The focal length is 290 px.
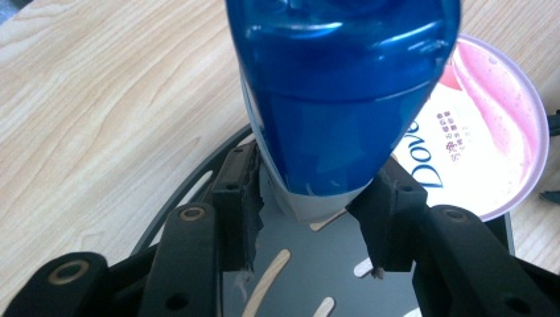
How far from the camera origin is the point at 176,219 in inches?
2.75

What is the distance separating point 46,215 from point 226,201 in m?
0.195

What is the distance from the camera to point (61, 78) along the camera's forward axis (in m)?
0.222

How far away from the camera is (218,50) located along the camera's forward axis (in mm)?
224

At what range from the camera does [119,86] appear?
0.219 metres

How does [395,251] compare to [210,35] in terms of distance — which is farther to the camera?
[210,35]

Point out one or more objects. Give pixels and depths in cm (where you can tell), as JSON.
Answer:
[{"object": "pink-lidded Dove tub", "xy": [488, 132], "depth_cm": 13.1}, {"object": "blue bottle", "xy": [344, 99]}]

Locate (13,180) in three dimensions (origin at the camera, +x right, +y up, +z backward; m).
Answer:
(-0.192, -0.015, -0.205)

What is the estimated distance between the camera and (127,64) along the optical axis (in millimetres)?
224

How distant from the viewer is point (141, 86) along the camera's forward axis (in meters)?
0.219

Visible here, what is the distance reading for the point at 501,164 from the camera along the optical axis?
12.8cm

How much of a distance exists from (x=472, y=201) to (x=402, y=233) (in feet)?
0.227

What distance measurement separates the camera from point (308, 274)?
186 mm

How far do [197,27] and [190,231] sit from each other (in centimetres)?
21.0

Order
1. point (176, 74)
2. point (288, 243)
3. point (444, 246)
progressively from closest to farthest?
1. point (444, 246)
2. point (288, 243)
3. point (176, 74)

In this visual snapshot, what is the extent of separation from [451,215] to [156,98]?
0.683 feet

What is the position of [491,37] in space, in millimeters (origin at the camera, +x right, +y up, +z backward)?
(165, 95, -222)

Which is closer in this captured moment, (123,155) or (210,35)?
(123,155)
